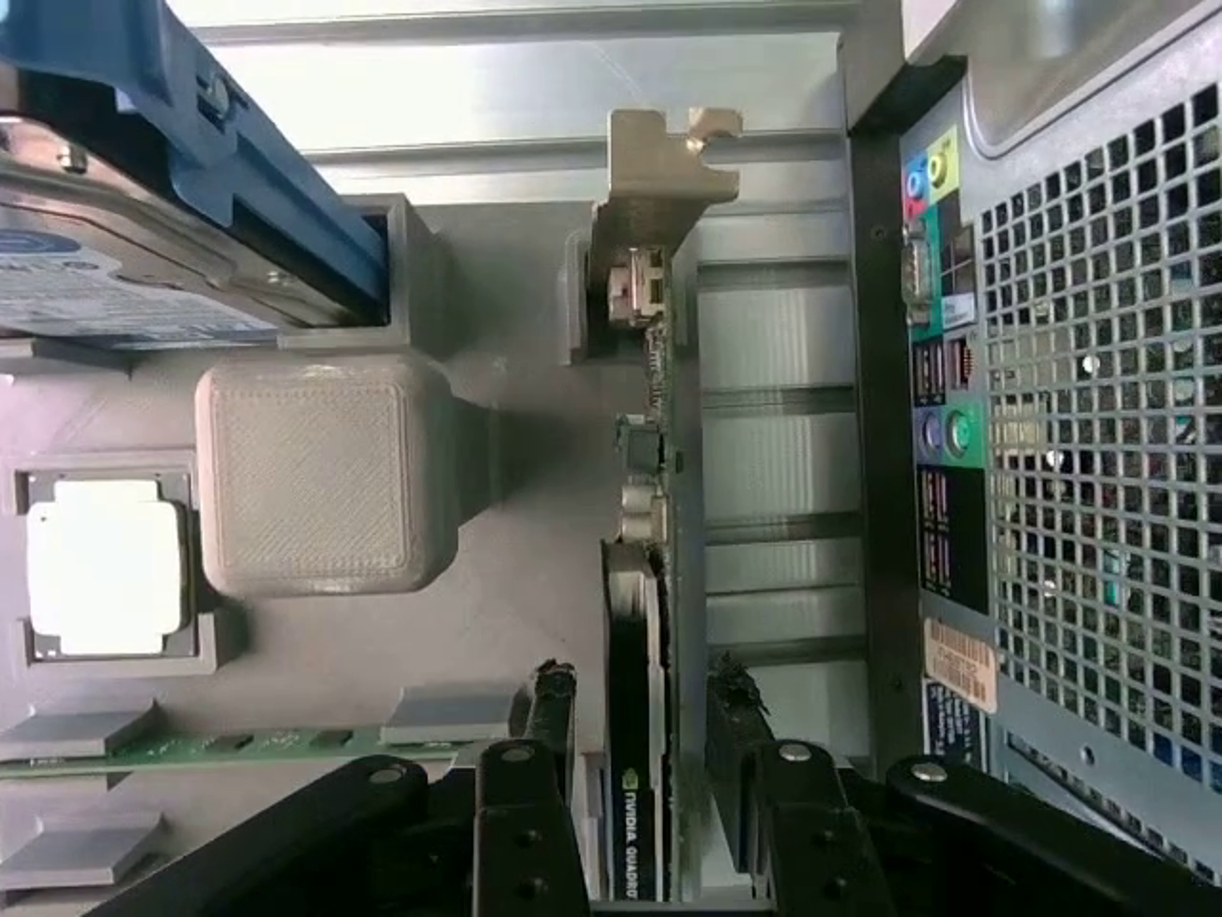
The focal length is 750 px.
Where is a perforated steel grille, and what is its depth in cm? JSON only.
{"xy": [1104, 253], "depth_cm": 13.8}
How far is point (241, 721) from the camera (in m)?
0.23
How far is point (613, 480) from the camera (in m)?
0.23
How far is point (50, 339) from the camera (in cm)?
19.1
